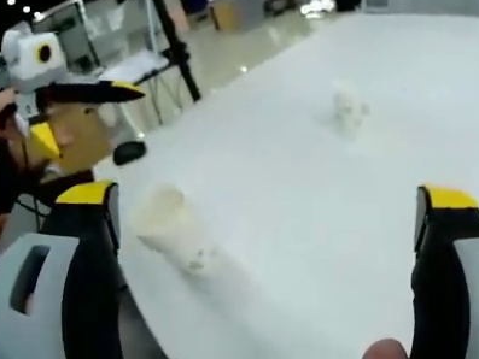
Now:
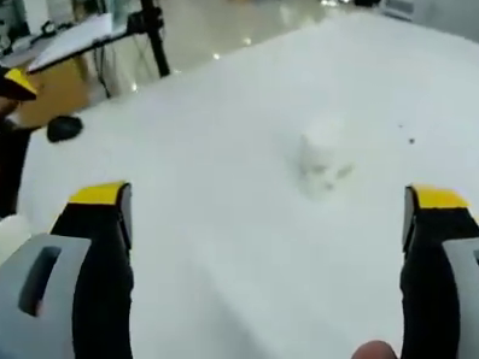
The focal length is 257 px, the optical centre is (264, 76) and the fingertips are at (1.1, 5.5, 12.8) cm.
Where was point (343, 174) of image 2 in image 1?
[365, 111]
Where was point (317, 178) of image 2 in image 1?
[349, 117]
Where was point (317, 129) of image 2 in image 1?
[341, 86]
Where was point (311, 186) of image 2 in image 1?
[345, 123]
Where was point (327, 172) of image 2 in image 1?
[354, 112]
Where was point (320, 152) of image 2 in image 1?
[347, 97]
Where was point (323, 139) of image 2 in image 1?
[347, 90]
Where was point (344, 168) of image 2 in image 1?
[365, 106]
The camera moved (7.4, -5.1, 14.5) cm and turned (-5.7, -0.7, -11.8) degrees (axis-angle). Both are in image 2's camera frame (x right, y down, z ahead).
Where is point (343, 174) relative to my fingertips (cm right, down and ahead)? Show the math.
Same point in image 1: (365, 111)
Lens distortion: significant, but it mostly cancels in the depth
Corrected for the turn = (365, 111) rotated by (5.7, 0.7, 11.8) degrees = (361, 106)
Parallax in y = 106 - 174 = -68 px
Pixels from centre = 106 - 76 = 30 px
Depth = (focal length * move down - pixels from centre * move ahead) / parallax = (257 * (-5.1) - 30 * 14.5) / (-68) = (-1310.7 - 435) / (-68) = -1745.7 / (-68) = 25.7 cm
Right of the camera ~ 8.6 cm
Down from the camera ~ 10.7 cm
Offset = (right, down, depth) - fingertips = (8.6, 10.7, 25.7) - (1.1, 5.5, 12.8) = (7.5, 5.2, 12.9) cm
Between the fingers? no
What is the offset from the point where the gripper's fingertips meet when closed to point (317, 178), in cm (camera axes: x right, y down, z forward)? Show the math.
Same point in image 1: (349, 117)
Lens distortion: small
Corrected for the turn = (349, 117) rotated by (5.7, 0.7, 11.8) degrees = (344, 108)
Parallax in y = 108 - 178 = -70 px
Pixels from centre = 108 - 76 = 32 px
Depth = (focal length * move down - pixels from centre * move ahead) / parallax = (257 * (-5.1) - 32 * 14.5) / (-70) = (-1310.7 - 464) / (-70) = -1774.7 / (-70) = 25.4 cm
Right of the camera ~ 5.7 cm
Down from the camera ~ 10.9 cm
Offset = (right, down, depth) - fingertips = (5.7, 10.9, 25.4) - (1.1, 5.5, 12.8) = (4.6, 5.4, 12.6) cm
Between the fingers? no
